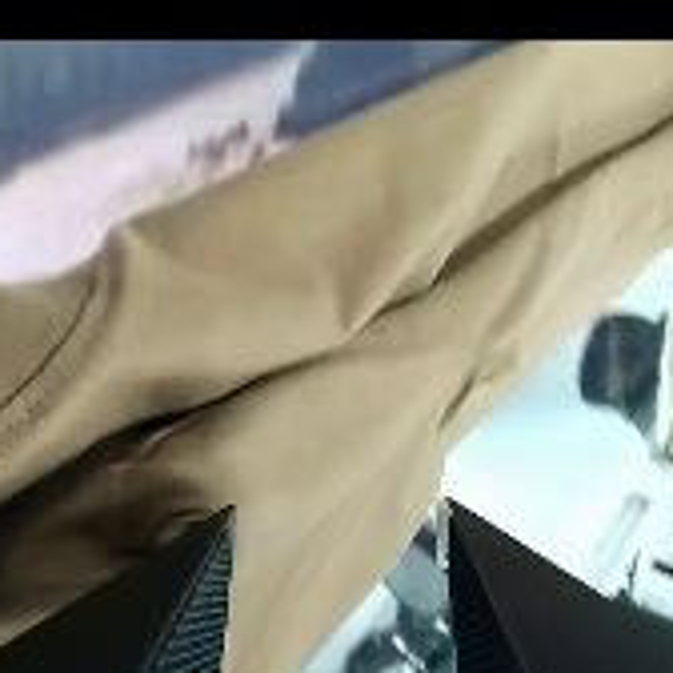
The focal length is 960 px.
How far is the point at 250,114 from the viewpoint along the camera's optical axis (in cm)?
32.4

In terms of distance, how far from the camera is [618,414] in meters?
0.788

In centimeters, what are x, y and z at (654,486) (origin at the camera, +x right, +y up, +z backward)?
(32.3, -15.2, -96.8)

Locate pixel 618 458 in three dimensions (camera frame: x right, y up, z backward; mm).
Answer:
(242, -105, -821)

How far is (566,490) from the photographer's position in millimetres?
719

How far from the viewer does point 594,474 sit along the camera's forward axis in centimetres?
77.2

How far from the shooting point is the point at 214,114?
30.9 cm

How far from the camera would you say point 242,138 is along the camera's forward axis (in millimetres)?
323

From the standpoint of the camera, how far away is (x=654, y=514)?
3.204ft

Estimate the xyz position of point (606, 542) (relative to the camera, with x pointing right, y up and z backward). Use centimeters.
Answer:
(24.2, -18.5, -85.4)

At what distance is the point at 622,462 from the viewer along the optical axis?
2.734 ft

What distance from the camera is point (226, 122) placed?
0.315 m
